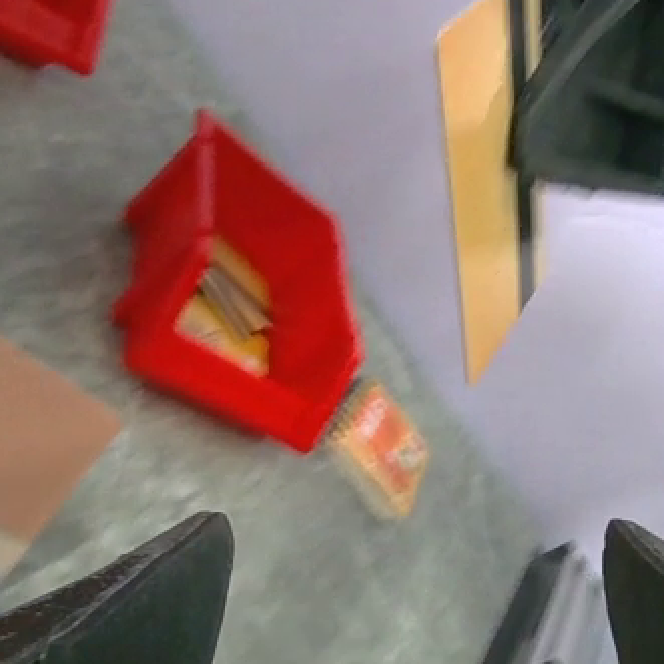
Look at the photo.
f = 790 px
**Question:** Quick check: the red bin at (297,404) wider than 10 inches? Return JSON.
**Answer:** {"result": false}

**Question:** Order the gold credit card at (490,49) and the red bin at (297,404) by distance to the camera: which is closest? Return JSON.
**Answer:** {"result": "gold credit card"}

